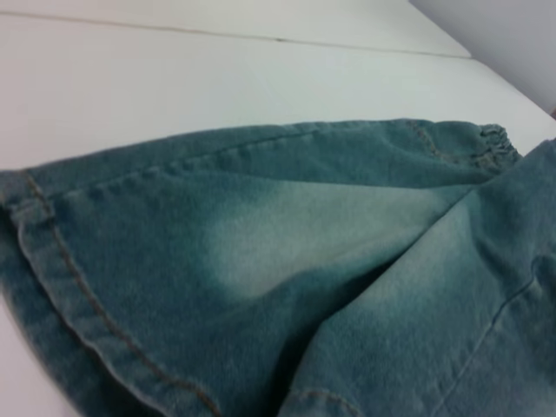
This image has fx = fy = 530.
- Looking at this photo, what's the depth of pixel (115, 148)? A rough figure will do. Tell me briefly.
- Looks like 12 inches.
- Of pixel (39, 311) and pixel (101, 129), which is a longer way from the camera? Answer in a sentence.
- I'd go with pixel (101, 129).
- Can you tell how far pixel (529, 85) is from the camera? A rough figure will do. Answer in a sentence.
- It's about 35 inches away.
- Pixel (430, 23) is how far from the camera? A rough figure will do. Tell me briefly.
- Approximately 35 inches.
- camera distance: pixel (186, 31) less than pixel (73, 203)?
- Nope.
